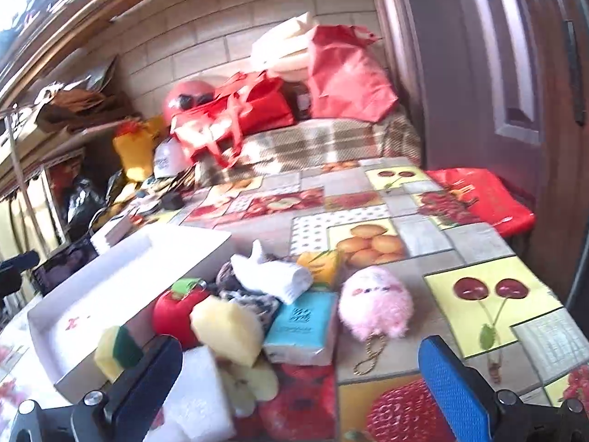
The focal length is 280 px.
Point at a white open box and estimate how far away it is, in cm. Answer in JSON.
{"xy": [120, 292], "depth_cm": 37.9}
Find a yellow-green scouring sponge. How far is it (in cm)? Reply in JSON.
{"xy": [118, 352], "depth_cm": 19.6}
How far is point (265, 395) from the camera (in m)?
0.205
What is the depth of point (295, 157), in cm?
86.4
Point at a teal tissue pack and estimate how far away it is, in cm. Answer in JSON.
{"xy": [303, 325], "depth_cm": 22.5}
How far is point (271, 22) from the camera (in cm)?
89.8
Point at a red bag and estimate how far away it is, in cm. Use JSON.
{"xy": [482, 200], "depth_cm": 61.9}
